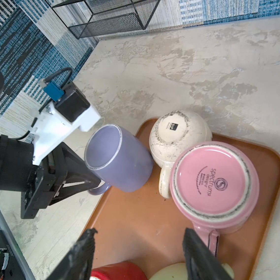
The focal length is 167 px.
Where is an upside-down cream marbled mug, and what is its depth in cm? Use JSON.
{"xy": [176, 133], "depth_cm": 24.2}
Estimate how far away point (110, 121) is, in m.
0.464
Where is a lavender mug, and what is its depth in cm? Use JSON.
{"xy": [120, 158], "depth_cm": 24.1}
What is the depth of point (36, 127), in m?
0.210
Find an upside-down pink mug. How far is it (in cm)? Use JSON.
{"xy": [212, 179], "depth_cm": 17.2}
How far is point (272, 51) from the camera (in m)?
0.329
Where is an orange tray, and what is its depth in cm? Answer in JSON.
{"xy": [136, 222], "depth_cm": 30.7}
